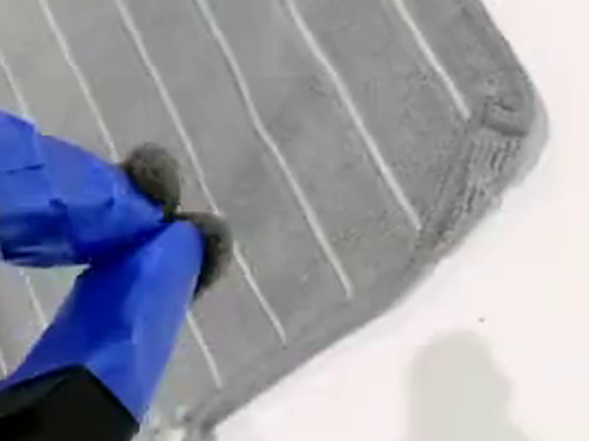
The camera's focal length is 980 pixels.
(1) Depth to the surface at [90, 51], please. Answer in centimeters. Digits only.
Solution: 30.0
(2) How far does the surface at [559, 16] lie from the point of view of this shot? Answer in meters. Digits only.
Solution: 0.220
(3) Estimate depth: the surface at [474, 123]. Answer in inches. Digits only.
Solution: 9.1
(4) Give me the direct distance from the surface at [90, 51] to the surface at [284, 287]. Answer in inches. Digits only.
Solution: 3.9
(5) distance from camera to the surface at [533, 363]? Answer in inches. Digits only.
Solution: 8.9
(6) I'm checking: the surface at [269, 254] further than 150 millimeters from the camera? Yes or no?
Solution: Yes.
